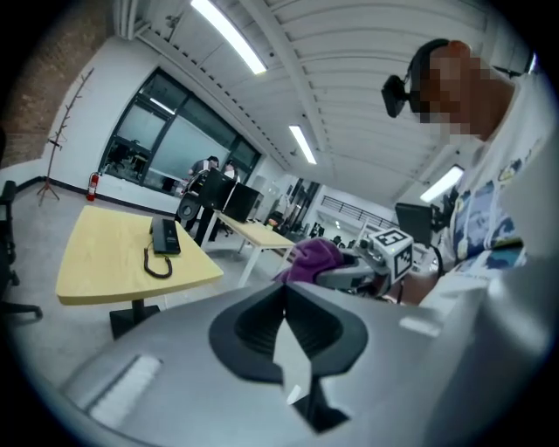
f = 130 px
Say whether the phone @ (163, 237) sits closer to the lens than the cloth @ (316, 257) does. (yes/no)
No.
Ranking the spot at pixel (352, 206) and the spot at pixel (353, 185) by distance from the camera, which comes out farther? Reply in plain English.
Of the spot at pixel (352, 206) and the spot at pixel (353, 185), the one with the larger depth is the spot at pixel (352, 206).
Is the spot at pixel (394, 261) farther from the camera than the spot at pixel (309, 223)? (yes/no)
No.
